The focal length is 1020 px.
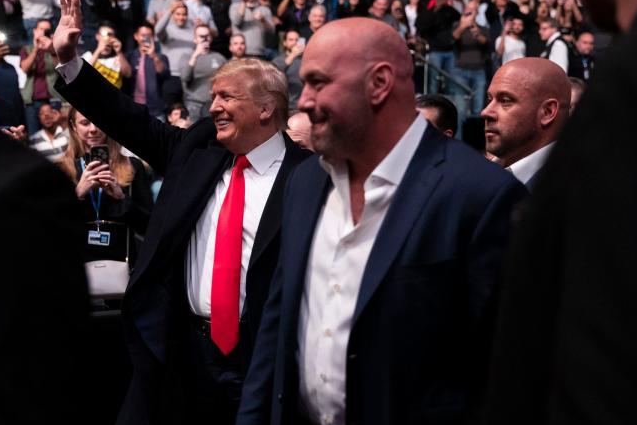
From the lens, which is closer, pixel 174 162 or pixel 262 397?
pixel 262 397

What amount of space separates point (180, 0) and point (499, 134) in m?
9.40

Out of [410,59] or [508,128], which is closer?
[410,59]

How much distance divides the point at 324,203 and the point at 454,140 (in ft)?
1.30

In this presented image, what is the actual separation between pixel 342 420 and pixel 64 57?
2.17m

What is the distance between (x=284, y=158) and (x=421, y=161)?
1564mm

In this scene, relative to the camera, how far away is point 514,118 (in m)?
4.39

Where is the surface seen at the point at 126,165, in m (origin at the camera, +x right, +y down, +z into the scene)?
(-0.99, -0.24, 5.18)

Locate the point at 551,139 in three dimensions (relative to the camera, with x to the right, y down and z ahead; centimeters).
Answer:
(101, -31, 447)

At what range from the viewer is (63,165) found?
510cm

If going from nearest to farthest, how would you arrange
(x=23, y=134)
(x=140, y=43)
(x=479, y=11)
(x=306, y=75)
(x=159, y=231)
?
(x=306, y=75), (x=159, y=231), (x=23, y=134), (x=140, y=43), (x=479, y=11)

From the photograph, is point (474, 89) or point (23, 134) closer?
point (23, 134)

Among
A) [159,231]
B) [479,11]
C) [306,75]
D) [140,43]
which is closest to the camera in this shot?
[306,75]

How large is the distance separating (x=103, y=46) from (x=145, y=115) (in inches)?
249

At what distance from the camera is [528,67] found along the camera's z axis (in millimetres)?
4437

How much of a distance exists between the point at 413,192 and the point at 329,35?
21.3 inches

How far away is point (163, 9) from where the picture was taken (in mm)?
13849

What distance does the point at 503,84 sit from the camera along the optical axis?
4400 millimetres

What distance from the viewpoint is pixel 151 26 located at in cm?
1351

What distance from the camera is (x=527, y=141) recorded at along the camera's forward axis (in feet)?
14.4

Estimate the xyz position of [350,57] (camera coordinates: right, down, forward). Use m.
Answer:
(0.09, -0.42, 2.77)

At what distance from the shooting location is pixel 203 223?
416 cm

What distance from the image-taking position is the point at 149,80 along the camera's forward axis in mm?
11929
